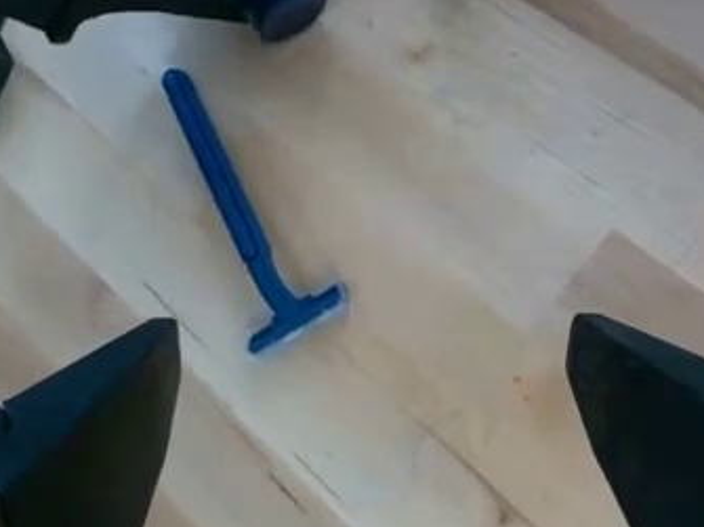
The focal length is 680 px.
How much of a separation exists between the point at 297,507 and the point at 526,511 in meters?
0.08

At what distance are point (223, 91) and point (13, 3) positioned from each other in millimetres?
82

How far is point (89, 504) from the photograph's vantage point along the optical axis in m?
0.07

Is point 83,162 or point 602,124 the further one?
point 83,162

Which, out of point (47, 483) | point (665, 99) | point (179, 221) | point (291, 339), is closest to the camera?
point (47, 483)

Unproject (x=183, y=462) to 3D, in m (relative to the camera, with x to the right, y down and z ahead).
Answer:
(-0.065, 0.076, 0.263)

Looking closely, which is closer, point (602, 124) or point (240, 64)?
point (602, 124)

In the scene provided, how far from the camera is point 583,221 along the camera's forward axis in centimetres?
22.0

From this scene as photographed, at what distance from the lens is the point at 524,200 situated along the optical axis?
22.6 centimetres

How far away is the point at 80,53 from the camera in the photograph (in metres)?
0.28

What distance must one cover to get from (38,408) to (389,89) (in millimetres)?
192

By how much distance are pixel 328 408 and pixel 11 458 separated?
188 millimetres

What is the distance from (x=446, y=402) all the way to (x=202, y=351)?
0.09 m

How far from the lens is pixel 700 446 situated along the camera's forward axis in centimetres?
8.7

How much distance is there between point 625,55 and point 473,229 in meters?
0.07

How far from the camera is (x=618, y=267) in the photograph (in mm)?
217

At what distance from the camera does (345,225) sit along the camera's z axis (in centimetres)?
24.5

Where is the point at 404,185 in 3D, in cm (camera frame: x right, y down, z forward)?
(1.8, -2.7, 23.9)

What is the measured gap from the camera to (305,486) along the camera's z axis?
24.7 cm

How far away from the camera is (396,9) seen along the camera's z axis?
24.2 centimetres

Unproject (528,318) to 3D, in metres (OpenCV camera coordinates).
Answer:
(0.057, 0.017, 0.225)

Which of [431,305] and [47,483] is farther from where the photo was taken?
[431,305]

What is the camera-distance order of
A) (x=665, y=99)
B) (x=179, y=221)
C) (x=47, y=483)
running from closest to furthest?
(x=47, y=483) → (x=665, y=99) → (x=179, y=221)
